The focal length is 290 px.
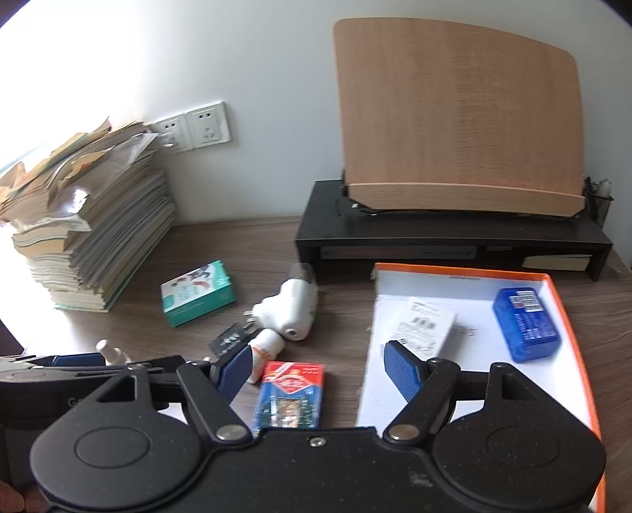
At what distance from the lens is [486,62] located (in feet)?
0.891

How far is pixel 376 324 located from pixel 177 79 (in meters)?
0.558

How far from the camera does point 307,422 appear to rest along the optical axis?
0.786 feet

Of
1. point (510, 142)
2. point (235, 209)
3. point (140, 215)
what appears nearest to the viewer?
point (510, 142)

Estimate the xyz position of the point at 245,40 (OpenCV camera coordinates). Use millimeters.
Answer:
(-125, -409, 378)

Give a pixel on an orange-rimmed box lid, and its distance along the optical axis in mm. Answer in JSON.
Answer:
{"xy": [475, 335], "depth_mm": 300}

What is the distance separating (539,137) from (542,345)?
0.290 meters

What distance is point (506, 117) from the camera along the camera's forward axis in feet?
0.987

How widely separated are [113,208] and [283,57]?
39.3cm

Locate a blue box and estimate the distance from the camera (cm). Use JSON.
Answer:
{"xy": [525, 324], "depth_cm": 26.0}

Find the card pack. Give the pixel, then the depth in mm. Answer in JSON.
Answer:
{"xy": [290, 394], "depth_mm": 264}

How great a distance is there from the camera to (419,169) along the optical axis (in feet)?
1.181

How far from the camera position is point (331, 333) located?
1.114 feet

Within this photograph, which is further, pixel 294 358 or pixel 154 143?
pixel 154 143

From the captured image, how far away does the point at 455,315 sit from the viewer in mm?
297

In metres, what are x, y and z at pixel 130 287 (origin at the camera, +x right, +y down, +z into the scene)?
(-0.341, 0.021, 0.461)

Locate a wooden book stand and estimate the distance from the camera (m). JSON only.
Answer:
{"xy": [459, 118], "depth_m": 0.319}

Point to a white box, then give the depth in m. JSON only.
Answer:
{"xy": [428, 329], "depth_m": 0.288}

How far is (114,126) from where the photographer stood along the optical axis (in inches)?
19.12

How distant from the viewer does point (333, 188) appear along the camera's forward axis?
0.471 meters

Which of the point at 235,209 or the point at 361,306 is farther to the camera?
the point at 235,209

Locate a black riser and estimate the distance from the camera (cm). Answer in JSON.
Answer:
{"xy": [450, 240], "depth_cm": 33.1}

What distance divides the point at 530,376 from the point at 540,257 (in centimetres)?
19.7
